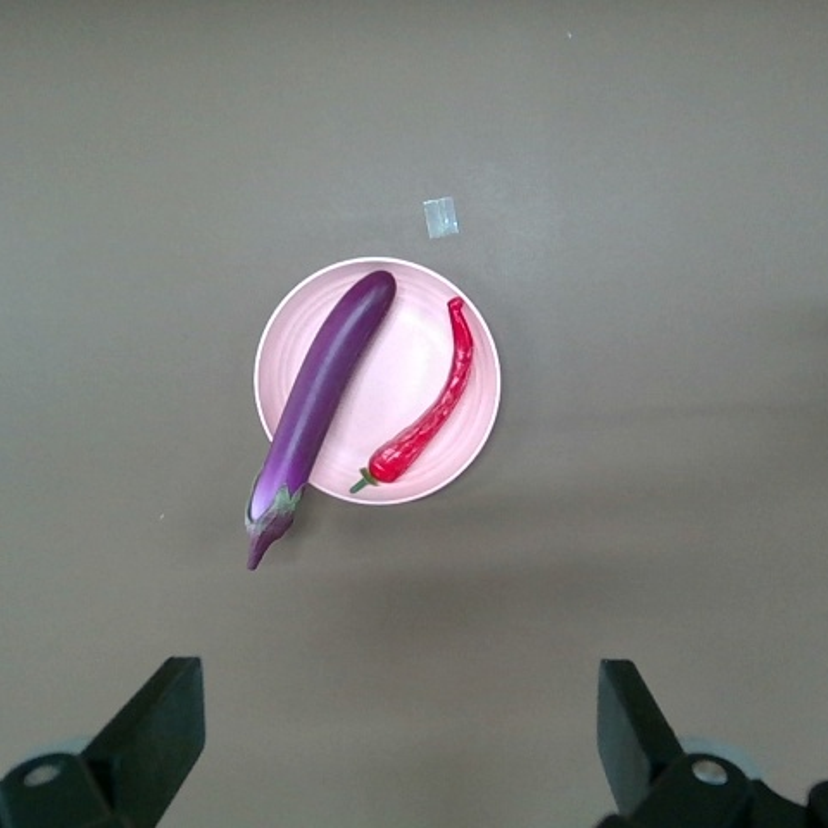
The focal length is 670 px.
1. Compared with the jaws, is the plate at (388, 390) on the left or the right?
left
2. How far ahead of the fingertips, along the approach axis, is the plate at (388, 390) (centimeters)? Just the number.
39.4
